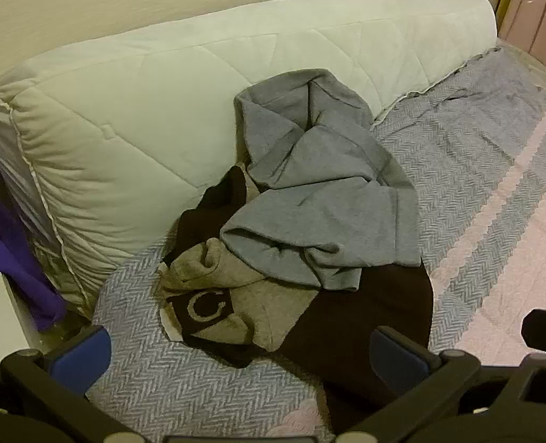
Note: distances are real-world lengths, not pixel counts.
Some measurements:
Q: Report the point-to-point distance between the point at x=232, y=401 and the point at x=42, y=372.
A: Roughly 38.9 centimeters in a straight line.
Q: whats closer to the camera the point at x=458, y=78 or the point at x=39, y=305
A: The point at x=39, y=305 is the nearer one.
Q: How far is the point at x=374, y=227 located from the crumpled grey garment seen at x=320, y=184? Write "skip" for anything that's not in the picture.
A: The distance is about 9.7 centimeters.
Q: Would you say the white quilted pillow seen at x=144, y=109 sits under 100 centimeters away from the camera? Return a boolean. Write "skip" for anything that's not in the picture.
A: true
